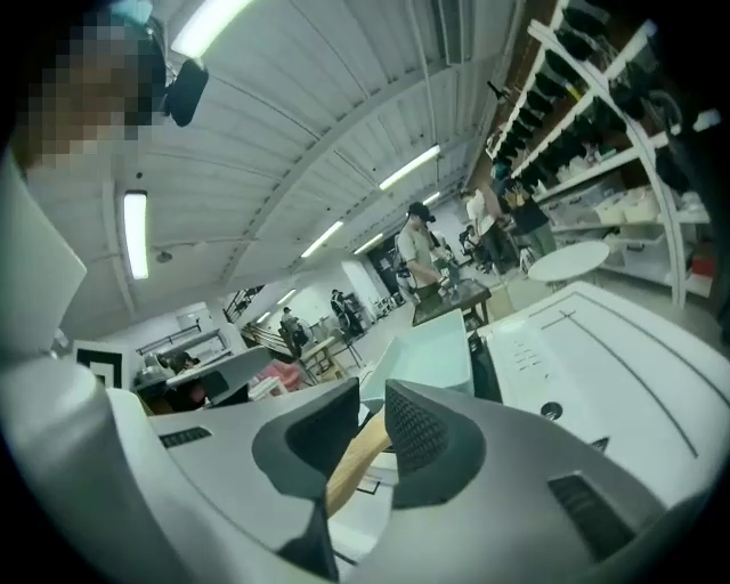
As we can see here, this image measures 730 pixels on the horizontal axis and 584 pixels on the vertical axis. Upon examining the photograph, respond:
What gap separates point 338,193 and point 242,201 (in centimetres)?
193.3

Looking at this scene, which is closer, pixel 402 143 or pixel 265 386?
pixel 265 386

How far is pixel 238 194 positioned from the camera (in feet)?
6.218

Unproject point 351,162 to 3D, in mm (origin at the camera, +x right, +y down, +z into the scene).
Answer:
(-263, -2282, 2587)

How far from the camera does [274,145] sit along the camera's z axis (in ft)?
5.069

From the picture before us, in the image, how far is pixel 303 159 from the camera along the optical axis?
1.961 metres

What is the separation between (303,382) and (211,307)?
277.0cm

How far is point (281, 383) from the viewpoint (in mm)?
1928

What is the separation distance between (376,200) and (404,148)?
57.08 inches

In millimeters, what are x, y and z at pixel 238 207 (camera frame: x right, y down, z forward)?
(-1955, -1304, 2103)

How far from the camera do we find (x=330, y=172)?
8.514 ft

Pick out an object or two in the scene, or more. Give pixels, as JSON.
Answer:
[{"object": "pan", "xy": [429, 354]}]

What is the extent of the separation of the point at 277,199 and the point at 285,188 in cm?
22.0

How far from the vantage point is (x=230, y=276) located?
327.9 cm

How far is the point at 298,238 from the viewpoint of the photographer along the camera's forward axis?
4.212m

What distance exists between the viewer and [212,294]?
3.234 meters
